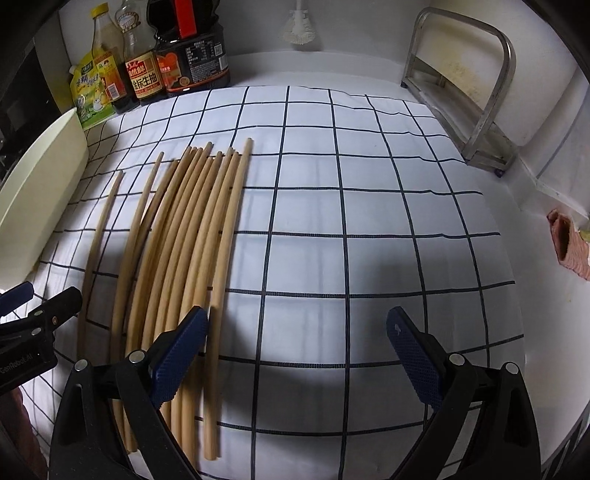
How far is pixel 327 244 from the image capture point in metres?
0.137

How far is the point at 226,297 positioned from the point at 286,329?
38mm

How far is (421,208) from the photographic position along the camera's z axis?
0.143m

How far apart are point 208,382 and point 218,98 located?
0.265 m

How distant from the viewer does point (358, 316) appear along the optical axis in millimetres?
117

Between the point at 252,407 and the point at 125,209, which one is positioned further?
the point at 125,209

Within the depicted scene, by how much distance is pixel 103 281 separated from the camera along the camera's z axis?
124mm

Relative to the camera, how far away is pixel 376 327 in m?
0.113

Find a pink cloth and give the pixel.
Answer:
(569,243)

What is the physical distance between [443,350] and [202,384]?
11.6 centimetres

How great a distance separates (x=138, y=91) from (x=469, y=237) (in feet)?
1.483

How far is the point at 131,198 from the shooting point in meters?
0.158

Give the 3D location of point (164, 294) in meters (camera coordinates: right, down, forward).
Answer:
(-0.080, 0.026, 0.119)

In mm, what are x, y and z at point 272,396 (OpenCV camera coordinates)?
(-12, 73, 98)

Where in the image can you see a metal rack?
[475, 96]

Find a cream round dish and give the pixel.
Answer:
(37, 192)

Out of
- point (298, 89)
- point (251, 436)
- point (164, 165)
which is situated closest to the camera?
point (251, 436)

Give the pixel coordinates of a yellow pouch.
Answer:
(86, 92)

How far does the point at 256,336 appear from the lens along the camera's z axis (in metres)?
0.113

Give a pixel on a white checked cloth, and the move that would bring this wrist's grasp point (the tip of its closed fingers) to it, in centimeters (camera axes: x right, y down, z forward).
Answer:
(368, 221), offset (4.6, -5.6, 1.3)

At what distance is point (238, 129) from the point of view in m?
0.190

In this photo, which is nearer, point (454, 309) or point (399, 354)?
point (399, 354)
